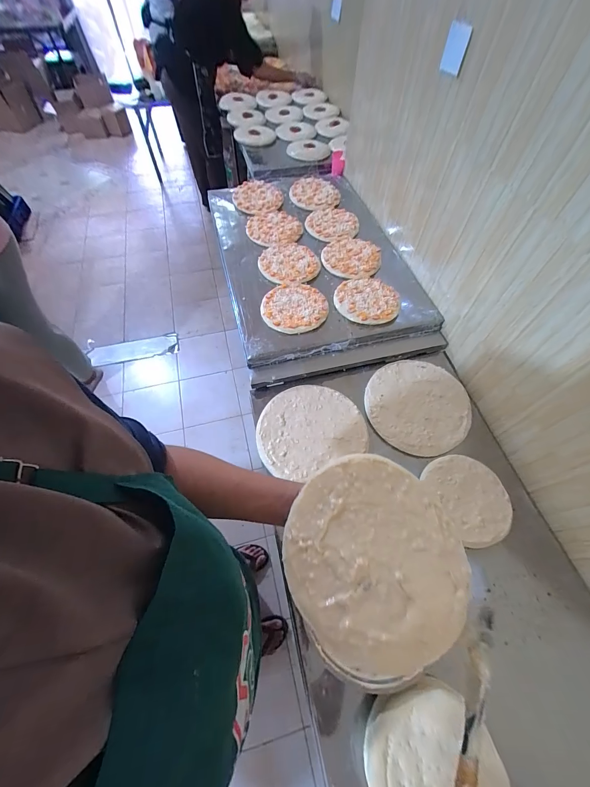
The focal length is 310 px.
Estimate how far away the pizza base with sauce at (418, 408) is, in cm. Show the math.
Endpoints: (364, 407), (471, 407)
True size ~ 29.3 cm
Apparent size = 471 - 364 = 107 px
Distance = focal length * true size / apparent size = 310 * 29.3 / 107 = 84.9 cm
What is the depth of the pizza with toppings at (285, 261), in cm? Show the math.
Endpoints: (257, 265), (320, 262)
True size ~ 21.3 cm
Apparent size = sqrt((320 - 257)**2 + (265 - 262)**2) = 63 px
Distance = focal length * true size / apparent size = 310 * 21.3 / 63 = 104.8 cm
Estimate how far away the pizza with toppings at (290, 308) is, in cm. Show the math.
Endpoints: (259, 308), (329, 308)
True size ~ 20.8 cm
Apparent size = 329 - 259 = 70 px
Distance = focal length * true size / apparent size = 310 * 20.8 / 70 = 92.1 cm
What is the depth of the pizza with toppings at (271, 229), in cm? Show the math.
Endpoints: (246, 234), (301, 224)
True size ~ 20.7 cm
Apparent size = sqrt((301 - 246)**2 + (234 - 224)**2) = 56 px
Distance = focal length * true size / apparent size = 310 * 20.7 / 56 = 114.6 cm
